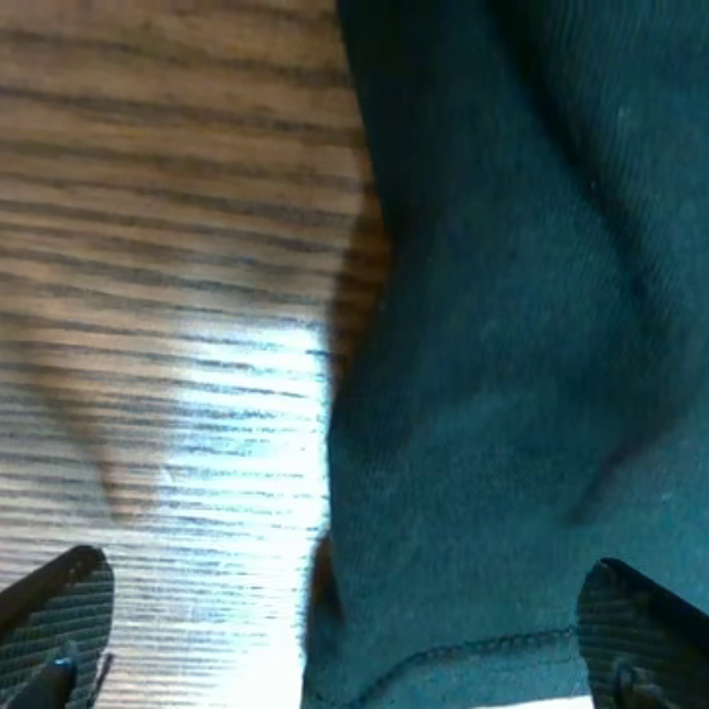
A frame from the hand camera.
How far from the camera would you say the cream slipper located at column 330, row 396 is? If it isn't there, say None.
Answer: None
fabric visible? True or false?
Answer: true
